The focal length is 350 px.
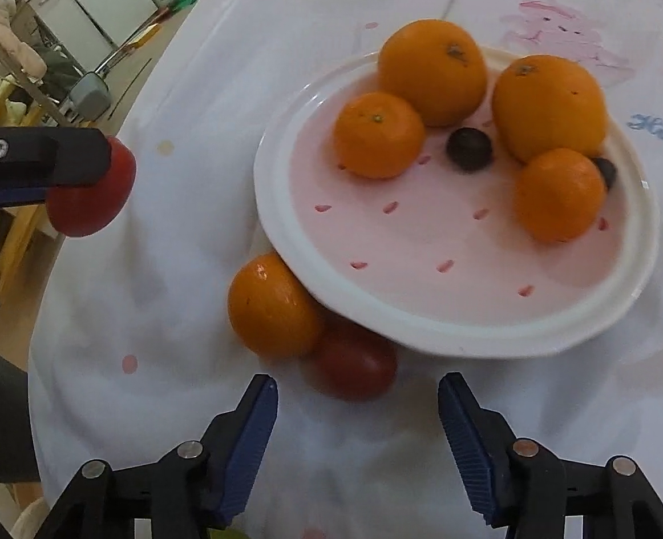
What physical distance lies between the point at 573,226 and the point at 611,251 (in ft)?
0.089

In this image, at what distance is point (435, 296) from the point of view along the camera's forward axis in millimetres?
138

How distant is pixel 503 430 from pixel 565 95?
5.49 inches

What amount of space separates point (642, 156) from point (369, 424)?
20.6cm

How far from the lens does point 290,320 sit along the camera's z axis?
4.92 inches

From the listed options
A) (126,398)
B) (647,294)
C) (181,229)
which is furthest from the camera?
(181,229)

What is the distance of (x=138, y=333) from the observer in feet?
0.529

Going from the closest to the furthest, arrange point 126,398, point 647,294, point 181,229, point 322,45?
point 647,294
point 126,398
point 181,229
point 322,45

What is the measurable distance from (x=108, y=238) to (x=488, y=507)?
22.1 centimetres

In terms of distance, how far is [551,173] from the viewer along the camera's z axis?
11.7cm

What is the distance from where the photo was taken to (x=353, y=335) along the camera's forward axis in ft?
0.417

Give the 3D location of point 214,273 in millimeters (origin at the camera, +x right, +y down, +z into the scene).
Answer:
(-58, 2, 167)

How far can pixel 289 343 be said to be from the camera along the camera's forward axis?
0.414ft

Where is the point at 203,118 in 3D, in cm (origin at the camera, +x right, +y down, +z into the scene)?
(-8.2, -9.6, 19.9)

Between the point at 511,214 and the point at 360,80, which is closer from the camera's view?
the point at 511,214

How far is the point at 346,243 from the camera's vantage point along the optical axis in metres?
0.154

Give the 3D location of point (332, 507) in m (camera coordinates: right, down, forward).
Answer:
(-0.001, 0.090, 0.112)

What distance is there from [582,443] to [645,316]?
0.061m

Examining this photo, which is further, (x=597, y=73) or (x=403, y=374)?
(x=597, y=73)

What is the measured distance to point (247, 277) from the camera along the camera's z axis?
13.3cm

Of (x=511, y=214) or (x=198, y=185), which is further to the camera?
(x=198, y=185)

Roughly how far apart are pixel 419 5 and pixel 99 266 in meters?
0.300

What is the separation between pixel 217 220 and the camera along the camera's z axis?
0.176 m
